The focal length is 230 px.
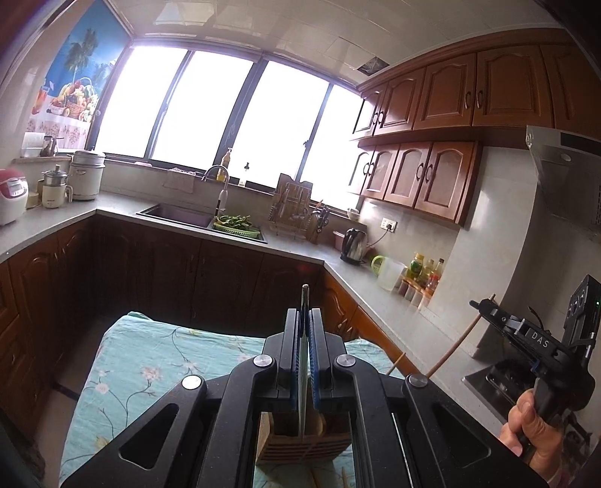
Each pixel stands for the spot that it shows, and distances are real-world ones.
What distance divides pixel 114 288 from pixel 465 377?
1.75m

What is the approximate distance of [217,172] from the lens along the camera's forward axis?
1.58 m

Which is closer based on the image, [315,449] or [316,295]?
[315,449]

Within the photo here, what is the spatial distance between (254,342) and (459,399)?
0.59 meters

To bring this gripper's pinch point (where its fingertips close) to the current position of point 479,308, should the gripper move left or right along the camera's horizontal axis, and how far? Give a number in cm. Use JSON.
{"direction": "right", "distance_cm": 19.9}

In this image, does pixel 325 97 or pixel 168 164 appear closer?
pixel 168 164

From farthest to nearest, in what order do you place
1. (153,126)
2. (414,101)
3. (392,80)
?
(153,126) > (392,80) > (414,101)

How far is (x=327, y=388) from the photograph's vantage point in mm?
66

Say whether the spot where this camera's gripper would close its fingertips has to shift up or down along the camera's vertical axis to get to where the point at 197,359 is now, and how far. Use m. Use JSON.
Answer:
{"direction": "down", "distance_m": 0.188}

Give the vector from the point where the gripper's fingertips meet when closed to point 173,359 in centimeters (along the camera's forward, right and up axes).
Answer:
(26.7, -27.6, -18.2)

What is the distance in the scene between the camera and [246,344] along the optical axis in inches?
21.20

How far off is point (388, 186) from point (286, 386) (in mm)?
1482

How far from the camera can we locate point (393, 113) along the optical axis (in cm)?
121.2

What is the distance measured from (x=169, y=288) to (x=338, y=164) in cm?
168.4

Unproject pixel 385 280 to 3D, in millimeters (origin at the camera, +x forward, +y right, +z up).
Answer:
(1219, 448, -131)

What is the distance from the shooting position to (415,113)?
101.6 centimetres

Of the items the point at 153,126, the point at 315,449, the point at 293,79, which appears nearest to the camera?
the point at 315,449

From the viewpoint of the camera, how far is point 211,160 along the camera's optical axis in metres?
1.65

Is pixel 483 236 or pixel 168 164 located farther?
pixel 168 164

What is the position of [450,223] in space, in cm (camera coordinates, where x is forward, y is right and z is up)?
(94.8, 70.6, 16.1)

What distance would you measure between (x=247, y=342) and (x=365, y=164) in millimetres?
1580

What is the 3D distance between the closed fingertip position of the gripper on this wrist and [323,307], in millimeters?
1176

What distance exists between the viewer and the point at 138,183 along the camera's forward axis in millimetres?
1358

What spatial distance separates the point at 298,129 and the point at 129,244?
1.56m

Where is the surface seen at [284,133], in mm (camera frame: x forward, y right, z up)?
(1744, -169, 1034)

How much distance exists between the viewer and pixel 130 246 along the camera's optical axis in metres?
1.01

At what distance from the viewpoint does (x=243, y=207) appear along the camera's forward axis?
164.6 cm
